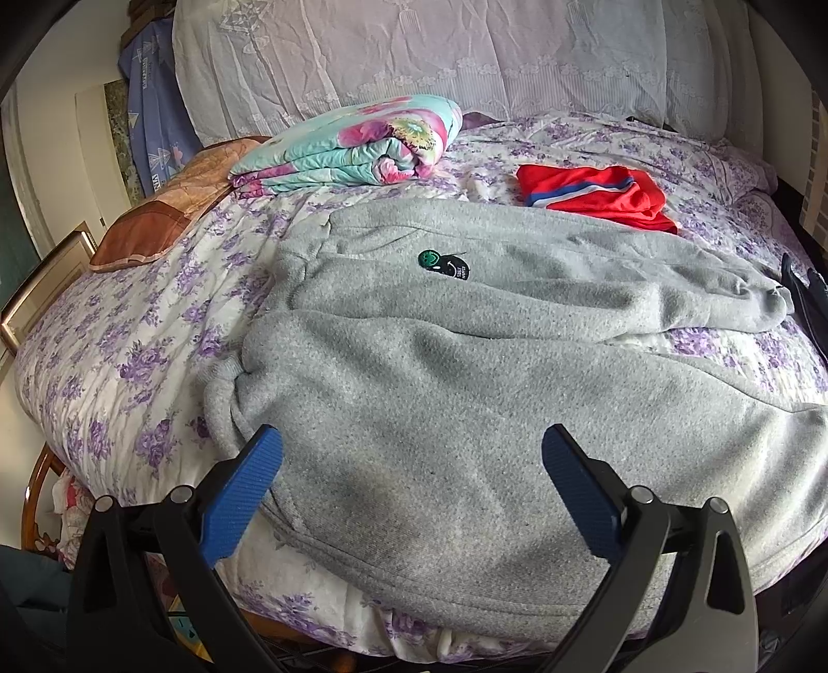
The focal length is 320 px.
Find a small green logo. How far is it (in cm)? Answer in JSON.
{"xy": [443, 261], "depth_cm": 29.0}
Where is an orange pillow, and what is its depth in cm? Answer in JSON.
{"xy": [165, 217], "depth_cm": 45.0}
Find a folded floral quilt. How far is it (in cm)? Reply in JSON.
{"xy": [356, 144], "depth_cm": 46.6}
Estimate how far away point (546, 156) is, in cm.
56.5
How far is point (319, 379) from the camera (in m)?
0.18
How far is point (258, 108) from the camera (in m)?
0.71
